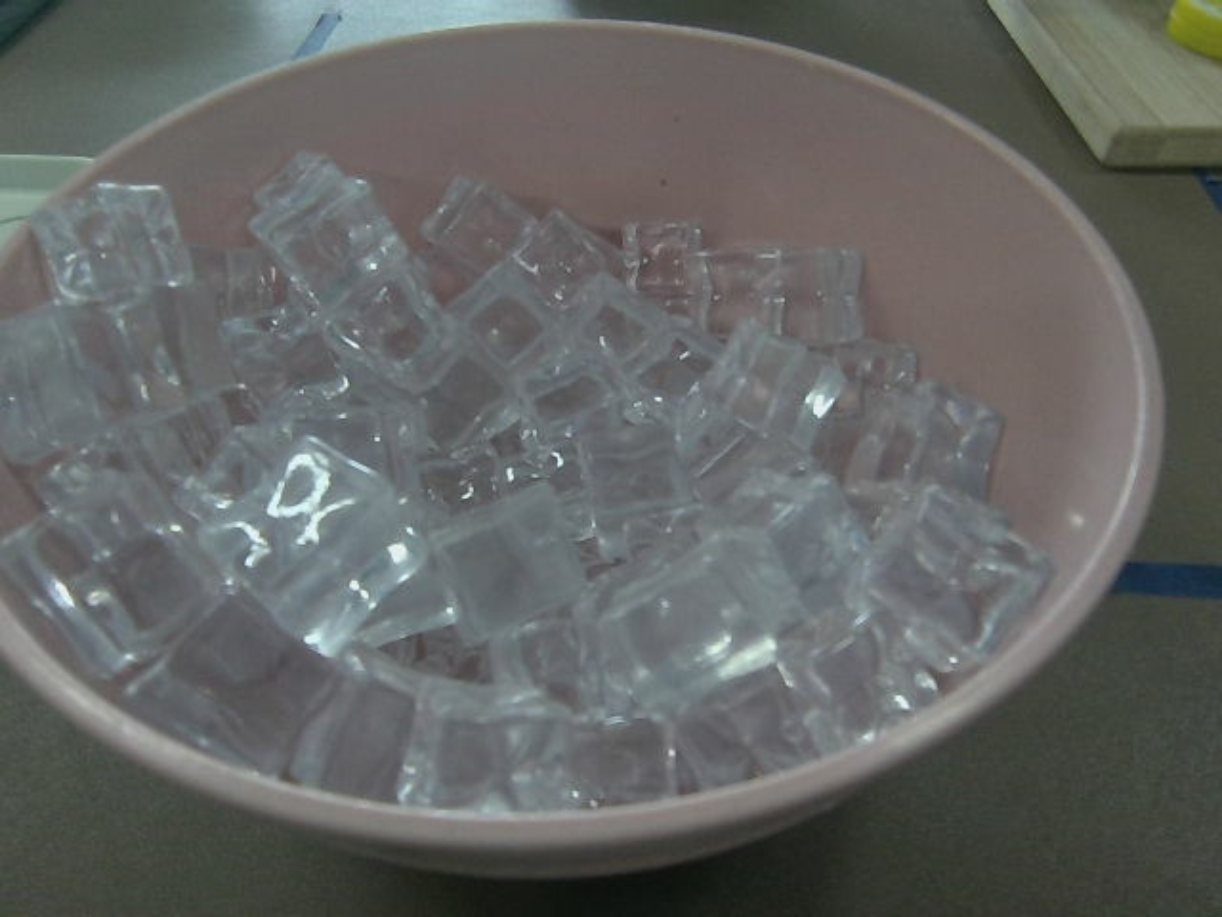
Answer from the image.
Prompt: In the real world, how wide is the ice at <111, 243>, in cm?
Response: 2.4 cm

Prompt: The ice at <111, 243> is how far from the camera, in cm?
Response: 16.4 cm

